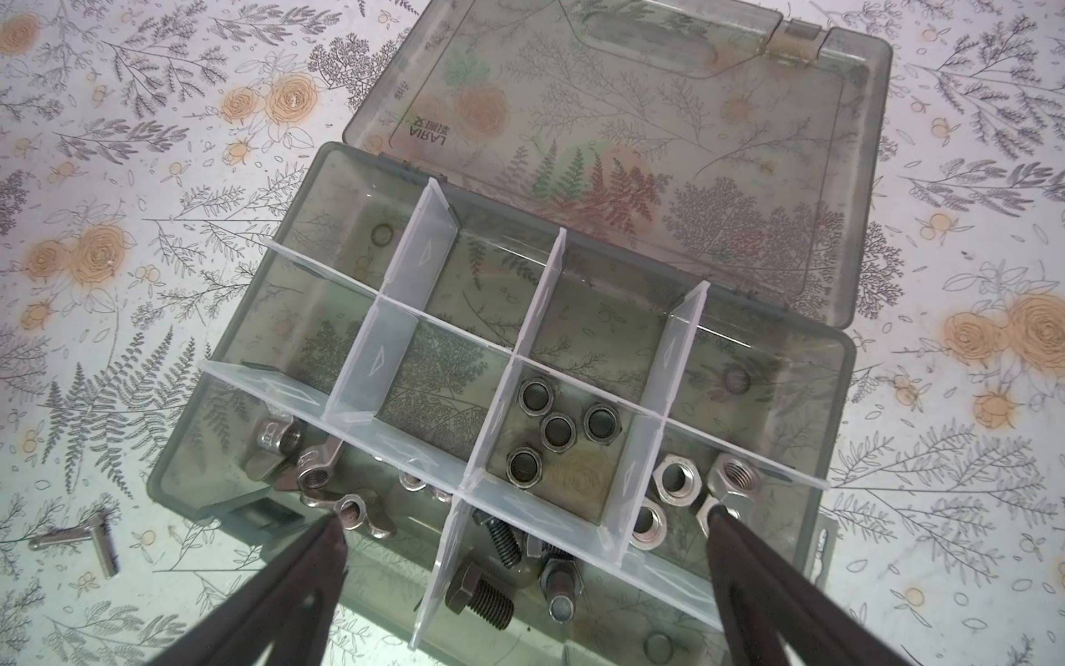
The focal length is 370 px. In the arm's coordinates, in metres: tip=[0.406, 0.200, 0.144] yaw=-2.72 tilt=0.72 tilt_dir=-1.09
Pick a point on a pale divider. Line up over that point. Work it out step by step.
Pale divider: pixel (445, 563)
Where the gripper would land: (540, 482)
Gap right in the picture ≈ -0.043 m
Gap up in the picture ≈ -0.031 m
Picture right, in the arm's axes = (cos(yaw), sin(yaw)) = (cos(-2.72), sin(-2.72)) = (-0.912, -0.409)
Picture up, in the arm's axes = (-sin(yaw), cos(yaw)) = (0.409, -0.912)
Move = gap right × picture right + gap up × picture up = -0.043 × (-0.912, -0.409) + (-0.031) × (0.409, -0.912) = (0.027, 0.046) m
New position = tip + move = (0.406, 0.200) + (0.027, 0.046) = (0.433, 0.246) m
Length of the move = √(0.027² + 0.046²) = 0.053 m
Lined up before moving (within 0.02 m)? 0.053 ≥ 0.02, so no
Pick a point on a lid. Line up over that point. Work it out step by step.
Lid: pixel (678, 126)
Where the gripper would land: (540, 482)
Gap right in the picture ≈ 0.097 m
Gap up in the picture ≈ 0.215 m
Picture right, in the arm's axes = (cos(yaw), sin(yaw)) = (cos(-2.72), sin(-2.72)) = (-0.912, -0.409)
Picture up, in the arm's axes = (-sin(yaw), cos(yaw)) = (0.409, -0.912)
Move = gap right × picture right + gap up × picture up = 0.097 × (-0.912, -0.409) + 0.215 × (0.409, -0.912) = (-0.001, -0.236) m
New position = tip + move = (0.406, 0.200) + (-0.001, -0.236) = (0.405, -0.036) m
Length of the move = √((-0.001)² + (-0.236)²) = 0.236 m
Lined up before moving (within 0.02 m)? 0.236 ≥ 0.02, so no
